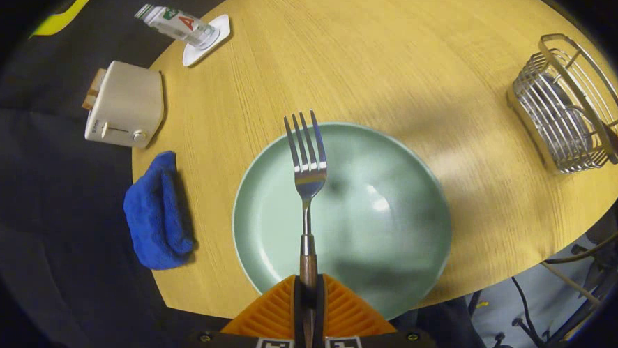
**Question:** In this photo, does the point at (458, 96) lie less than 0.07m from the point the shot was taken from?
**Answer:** no

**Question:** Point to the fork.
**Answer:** (307, 167)

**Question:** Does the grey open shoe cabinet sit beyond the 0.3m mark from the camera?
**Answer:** I can't tell, because I don't see any grey open shoe cabinet.

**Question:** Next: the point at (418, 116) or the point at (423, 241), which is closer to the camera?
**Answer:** the point at (423, 241)

